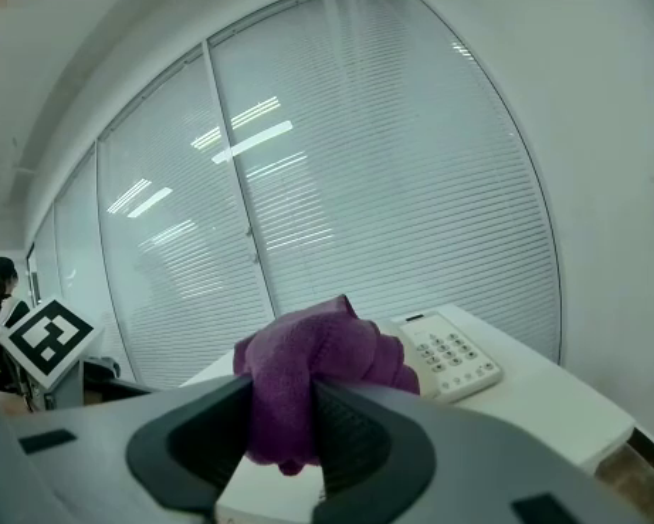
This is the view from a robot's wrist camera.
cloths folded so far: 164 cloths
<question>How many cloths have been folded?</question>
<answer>164 cloths have been folded so far.</answer>
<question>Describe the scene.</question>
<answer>A gripper with dark fingers holds a bunched purple cloth in front of a white table with a pale keypad phone on it. Behind are large glass panels with closed blinds, reflecting ceiling lights. At the left edge are a black-and-white square marker and part of a person.</answer>
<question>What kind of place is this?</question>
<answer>It looks like an indoor office-like room with large glass panels and blinds.</answer>
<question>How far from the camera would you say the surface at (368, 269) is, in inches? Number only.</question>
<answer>29.6</answer>
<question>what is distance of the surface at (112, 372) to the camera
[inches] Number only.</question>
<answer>3.5</answer>
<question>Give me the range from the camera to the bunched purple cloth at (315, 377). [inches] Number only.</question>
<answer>3.7</answer>
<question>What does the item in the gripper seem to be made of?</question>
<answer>Soft, fuzzy fabric</answer>
